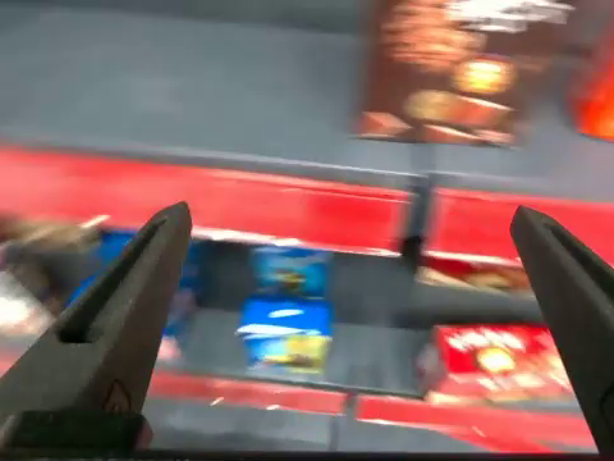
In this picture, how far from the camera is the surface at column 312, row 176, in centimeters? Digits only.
22.1
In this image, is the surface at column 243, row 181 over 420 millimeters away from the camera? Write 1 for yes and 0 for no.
0
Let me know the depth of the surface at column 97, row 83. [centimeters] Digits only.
26.3
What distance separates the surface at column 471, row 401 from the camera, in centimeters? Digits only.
48.1
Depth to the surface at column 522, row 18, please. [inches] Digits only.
6.6
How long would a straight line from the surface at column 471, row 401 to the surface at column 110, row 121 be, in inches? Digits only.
18.4
